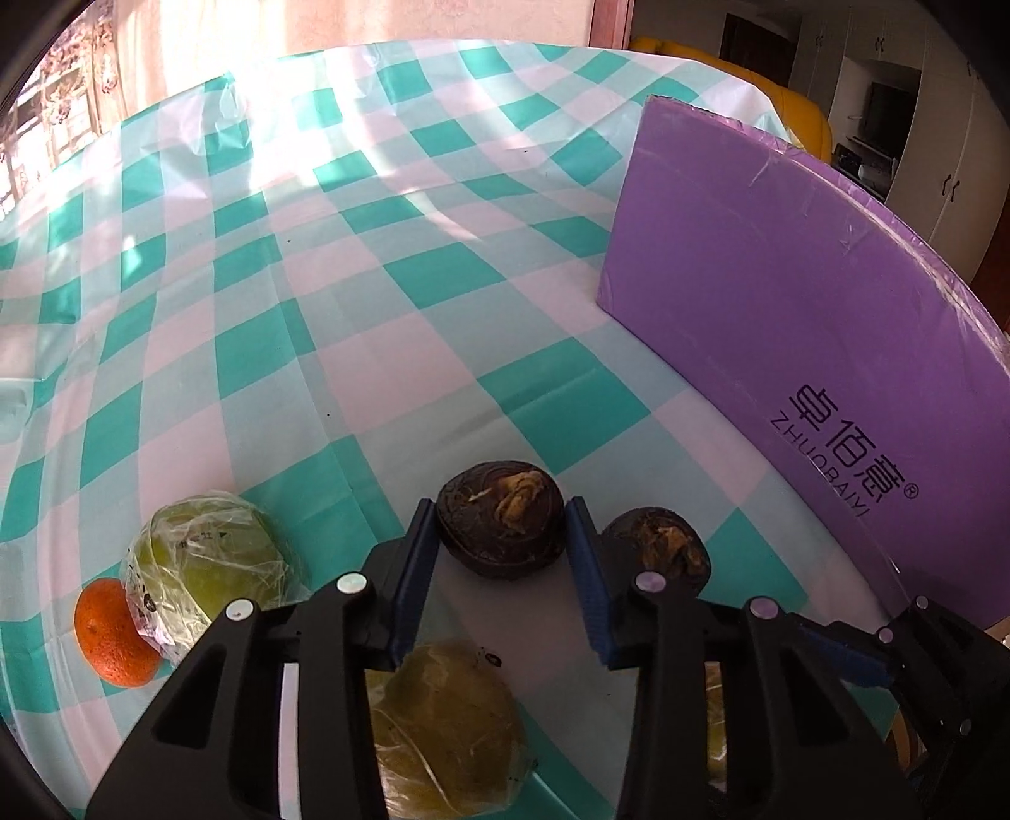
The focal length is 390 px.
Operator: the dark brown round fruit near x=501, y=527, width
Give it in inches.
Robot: I'd estimate 1.5 inches.
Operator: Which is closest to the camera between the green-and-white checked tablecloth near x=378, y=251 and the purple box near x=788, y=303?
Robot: Going with the purple box.
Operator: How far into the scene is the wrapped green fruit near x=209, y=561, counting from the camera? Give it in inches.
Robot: Approximately 3.2 inches.
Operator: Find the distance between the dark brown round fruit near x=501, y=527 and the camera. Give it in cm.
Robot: About 10.7 centimeters from the camera.
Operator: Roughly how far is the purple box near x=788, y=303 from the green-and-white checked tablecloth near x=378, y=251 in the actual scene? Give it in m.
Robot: About 0.234 meters.
